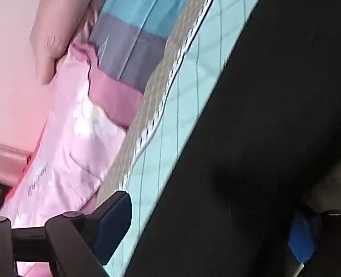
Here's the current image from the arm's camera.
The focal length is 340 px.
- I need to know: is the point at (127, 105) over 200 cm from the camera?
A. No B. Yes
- A
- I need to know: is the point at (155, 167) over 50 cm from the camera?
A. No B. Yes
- A
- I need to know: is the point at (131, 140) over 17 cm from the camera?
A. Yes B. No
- A
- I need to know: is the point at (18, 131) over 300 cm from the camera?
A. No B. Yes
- A
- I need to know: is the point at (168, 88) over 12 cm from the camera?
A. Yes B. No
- A
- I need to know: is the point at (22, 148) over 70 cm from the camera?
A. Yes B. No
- A
